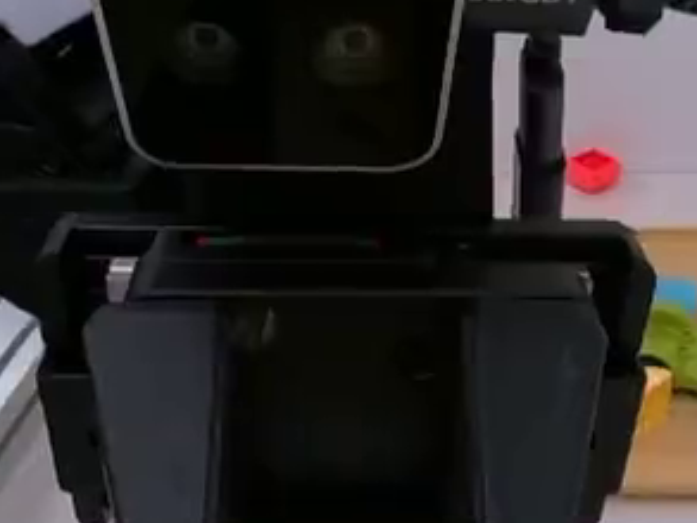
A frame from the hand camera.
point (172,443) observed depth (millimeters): 119
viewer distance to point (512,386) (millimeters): 127
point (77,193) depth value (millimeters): 226
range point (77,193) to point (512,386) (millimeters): 136
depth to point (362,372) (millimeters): 143
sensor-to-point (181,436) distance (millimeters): 120
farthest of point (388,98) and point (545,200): point (545,200)
